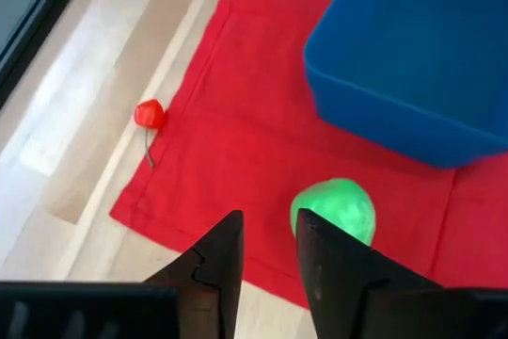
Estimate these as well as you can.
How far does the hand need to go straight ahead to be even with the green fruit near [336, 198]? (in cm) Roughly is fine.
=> About 6cm
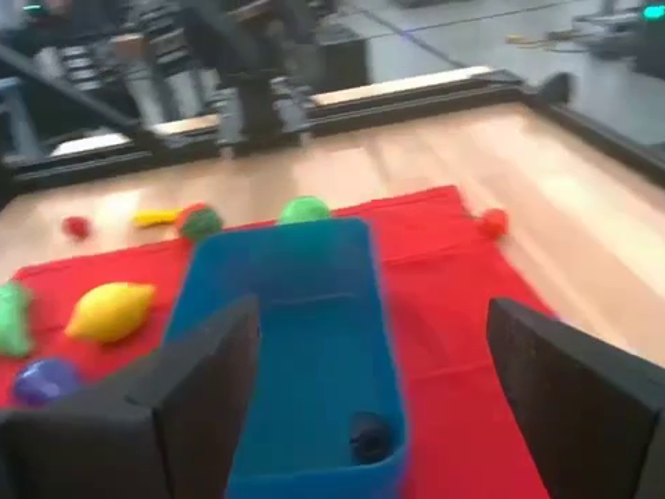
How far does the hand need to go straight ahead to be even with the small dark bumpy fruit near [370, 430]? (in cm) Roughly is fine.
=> About 10cm
